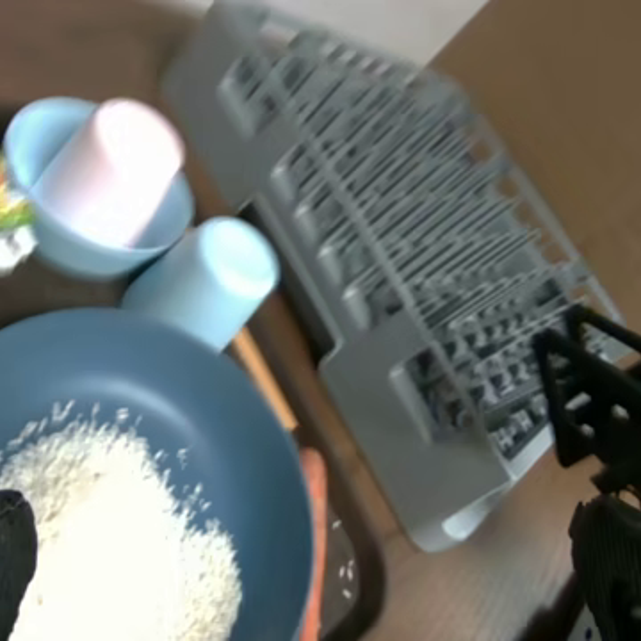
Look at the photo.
**Question:** Pushing the white rice at (139, 572) leftward: does that bring it nearer the image centre?
**Answer:** No

**Question:** After a horizontal flip of this photo, the gripper would be on which side of the white rice at (139, 572): left or right?
**Answer:** Left

